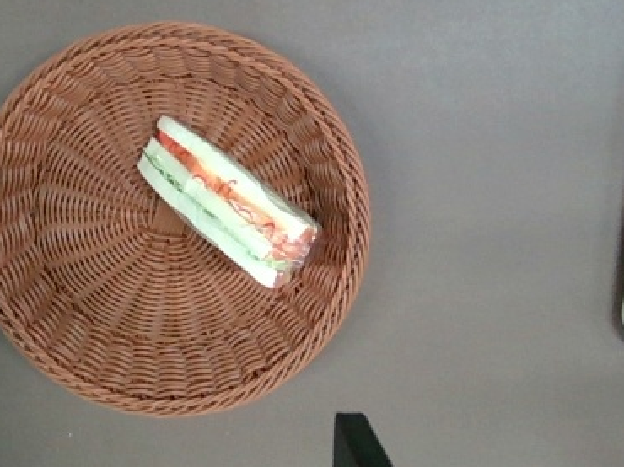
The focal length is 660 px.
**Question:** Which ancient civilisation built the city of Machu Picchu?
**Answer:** The Inca civilisation.

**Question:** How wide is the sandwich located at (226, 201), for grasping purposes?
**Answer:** 5.4 centimeters

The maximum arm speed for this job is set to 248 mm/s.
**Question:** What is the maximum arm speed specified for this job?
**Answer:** 248 mm/s.

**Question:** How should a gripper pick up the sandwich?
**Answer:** It should grasp the sandwich gently around its sides to avoid crushing it.

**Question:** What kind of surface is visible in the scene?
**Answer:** A plain grey surface.

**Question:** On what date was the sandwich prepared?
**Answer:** The photo does not show when the sandwich was prepared, so I cannot tell.

